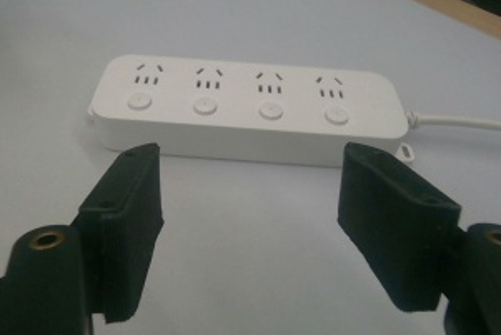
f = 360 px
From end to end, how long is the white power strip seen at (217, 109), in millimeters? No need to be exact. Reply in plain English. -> About 199 mm.
